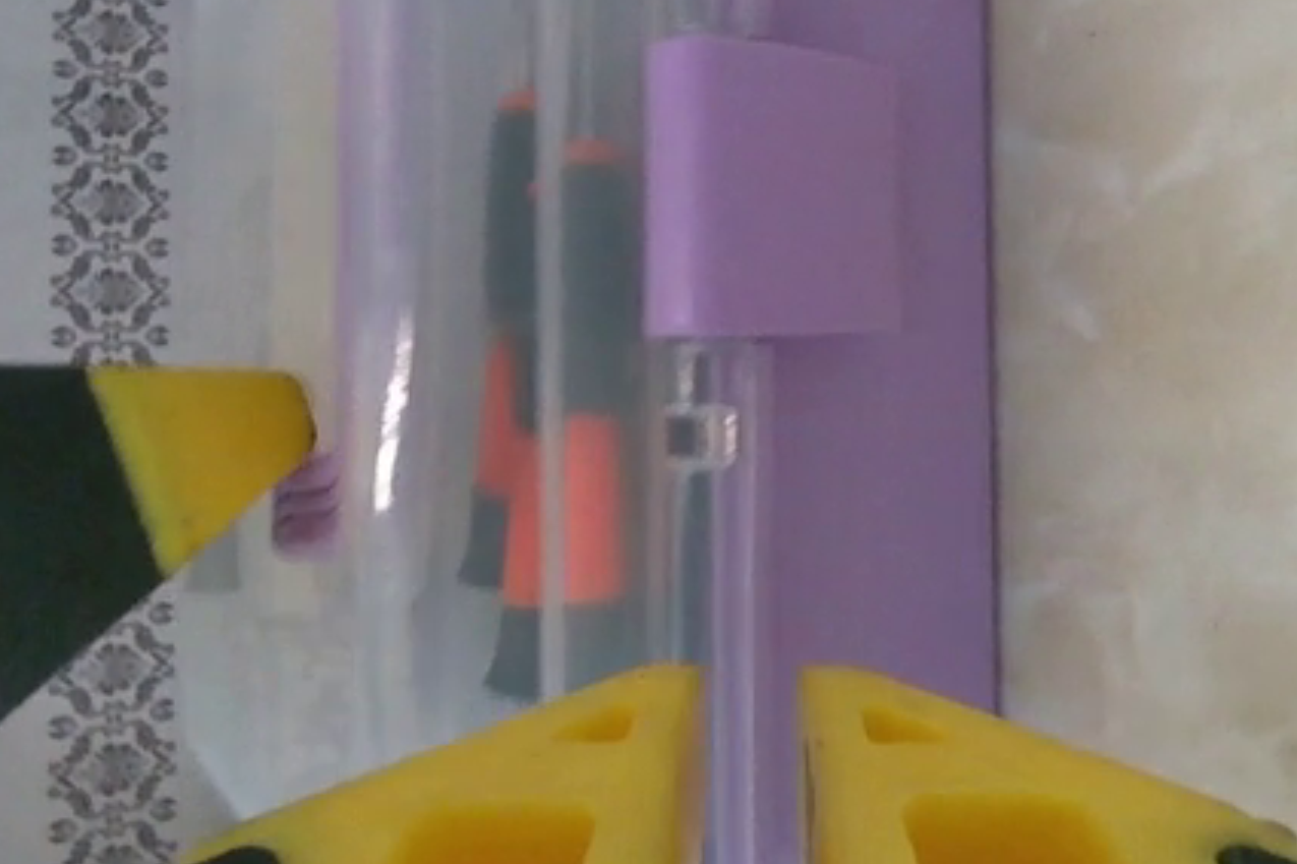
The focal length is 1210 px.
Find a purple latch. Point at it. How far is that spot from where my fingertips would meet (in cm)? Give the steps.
Where the fingertips would meet: pixel (750, 723), depth: about 9.3 cm
Purple latch: pixel (767, 193), depth: about 19.5 cm
Forward = object depth - fingertip depth = 19.5 - 9.3 = 10.2 cm
Right of the fingertips: about 0.3 cm
Down from the fingertips: about -4.8 cm
Straight-line distance = sqrt(forward^2 + right^2 + down^2) = sqrt(10.2^2 + 0.3^2 + (-4.8)^2) = 11.3 cm
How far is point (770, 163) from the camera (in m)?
0.20
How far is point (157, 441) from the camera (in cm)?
18.8
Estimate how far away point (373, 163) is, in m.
0.19
